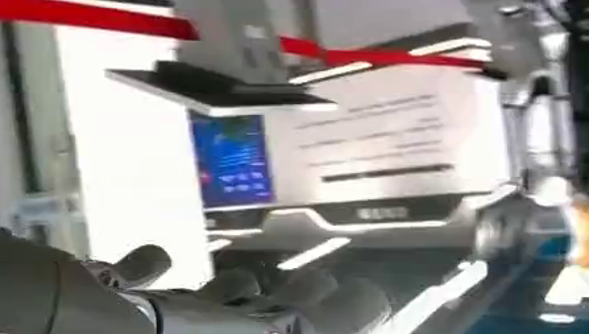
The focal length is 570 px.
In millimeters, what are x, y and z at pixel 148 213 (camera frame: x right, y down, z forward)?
(-922, 288, 3518)

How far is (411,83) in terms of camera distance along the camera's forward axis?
7.657 meters

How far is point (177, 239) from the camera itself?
12.154 feet

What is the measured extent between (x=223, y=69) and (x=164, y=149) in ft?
8.457

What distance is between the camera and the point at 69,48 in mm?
3154

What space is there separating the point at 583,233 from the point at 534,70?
0.513 metres

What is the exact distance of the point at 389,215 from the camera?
8.023 metres

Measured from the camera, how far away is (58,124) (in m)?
3.161

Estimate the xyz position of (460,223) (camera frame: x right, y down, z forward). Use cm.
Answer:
(207.5, 70.9, 753.1)

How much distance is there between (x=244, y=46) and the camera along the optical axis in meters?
1.245

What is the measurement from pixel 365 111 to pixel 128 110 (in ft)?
16.405

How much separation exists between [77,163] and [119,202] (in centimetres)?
36.7

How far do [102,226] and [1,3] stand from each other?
245.0 cm

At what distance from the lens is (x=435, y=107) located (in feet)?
24.766

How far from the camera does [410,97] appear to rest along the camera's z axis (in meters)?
7.701

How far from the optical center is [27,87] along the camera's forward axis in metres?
3.292

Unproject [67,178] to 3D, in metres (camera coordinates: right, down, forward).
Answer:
(-1.306, 0.069, 3.168)

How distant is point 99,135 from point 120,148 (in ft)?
0.553
